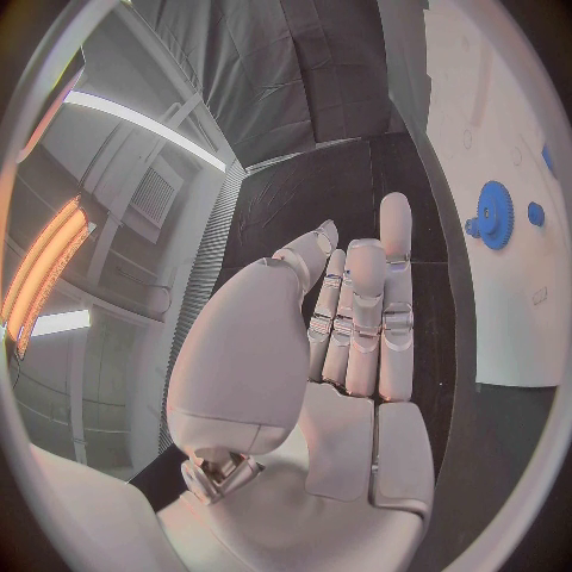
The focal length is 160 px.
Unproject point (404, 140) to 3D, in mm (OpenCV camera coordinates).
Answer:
(799, -814, 781)

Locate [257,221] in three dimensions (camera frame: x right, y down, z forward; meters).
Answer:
(-0.227, -0.379, 1.121)

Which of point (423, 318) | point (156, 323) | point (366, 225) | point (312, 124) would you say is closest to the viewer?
point (423, 318)

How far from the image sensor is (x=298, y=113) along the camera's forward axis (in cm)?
92.0

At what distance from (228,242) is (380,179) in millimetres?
1128

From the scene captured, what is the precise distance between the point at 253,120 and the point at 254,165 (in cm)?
37.4

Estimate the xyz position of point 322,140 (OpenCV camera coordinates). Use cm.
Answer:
(26.0, -92.8, 107.1)

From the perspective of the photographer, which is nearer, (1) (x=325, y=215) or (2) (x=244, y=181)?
(1) (x=325, y=215)

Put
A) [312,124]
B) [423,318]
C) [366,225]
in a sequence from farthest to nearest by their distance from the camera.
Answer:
[312,124] → [366,225] → [423,318]

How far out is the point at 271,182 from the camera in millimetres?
1191

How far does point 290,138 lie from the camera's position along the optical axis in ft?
3.613

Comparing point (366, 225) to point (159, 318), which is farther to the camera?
point (159, 318)

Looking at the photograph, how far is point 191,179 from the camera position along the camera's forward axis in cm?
183.6

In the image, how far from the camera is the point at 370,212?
0.776 metres

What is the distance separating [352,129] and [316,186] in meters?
0.496

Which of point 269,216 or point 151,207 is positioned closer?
point 269,216

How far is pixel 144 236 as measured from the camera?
1348 mm

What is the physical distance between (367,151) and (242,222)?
1007mm

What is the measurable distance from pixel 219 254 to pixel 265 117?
3.074ft

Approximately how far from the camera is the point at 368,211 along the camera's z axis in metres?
0.780

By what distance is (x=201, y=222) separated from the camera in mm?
1513

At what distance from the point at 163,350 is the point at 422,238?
2045mm

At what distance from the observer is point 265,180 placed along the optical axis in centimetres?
123.9
